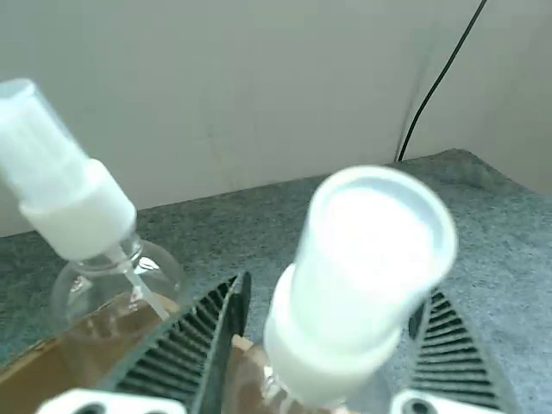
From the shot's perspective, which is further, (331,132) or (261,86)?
(331,132)

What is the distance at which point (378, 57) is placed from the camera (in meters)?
0.332

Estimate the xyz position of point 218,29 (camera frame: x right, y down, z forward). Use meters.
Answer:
(-0.047, -0.124, 0.273)

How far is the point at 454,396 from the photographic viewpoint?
7.9 cm

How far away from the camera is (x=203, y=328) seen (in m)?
0.100

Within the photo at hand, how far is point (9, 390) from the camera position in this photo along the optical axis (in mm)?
149

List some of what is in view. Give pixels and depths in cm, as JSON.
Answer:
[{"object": "pale wall", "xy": [260, 86], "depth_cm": 30.6}]

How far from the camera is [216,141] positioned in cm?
31.5

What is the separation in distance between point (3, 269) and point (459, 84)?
41.0 centimetres

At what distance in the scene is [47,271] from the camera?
0.255 meters

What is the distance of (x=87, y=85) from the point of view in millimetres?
259

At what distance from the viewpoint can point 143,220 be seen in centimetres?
30.6

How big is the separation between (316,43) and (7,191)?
0.251m

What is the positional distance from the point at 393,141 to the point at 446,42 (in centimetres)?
9.8

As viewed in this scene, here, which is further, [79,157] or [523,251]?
[523,251]

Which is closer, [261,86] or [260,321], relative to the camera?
[260,321]

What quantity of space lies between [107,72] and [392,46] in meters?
0.227

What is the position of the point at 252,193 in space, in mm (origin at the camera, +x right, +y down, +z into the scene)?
(-30, -12, 344)
